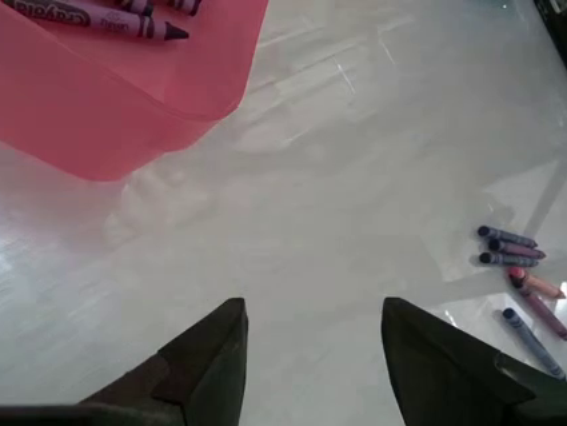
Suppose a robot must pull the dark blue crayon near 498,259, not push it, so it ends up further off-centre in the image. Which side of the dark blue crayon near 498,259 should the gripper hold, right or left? right
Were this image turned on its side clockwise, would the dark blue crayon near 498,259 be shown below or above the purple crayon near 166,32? below
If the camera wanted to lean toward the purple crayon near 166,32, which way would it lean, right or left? left
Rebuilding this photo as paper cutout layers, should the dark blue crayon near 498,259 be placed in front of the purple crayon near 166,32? no
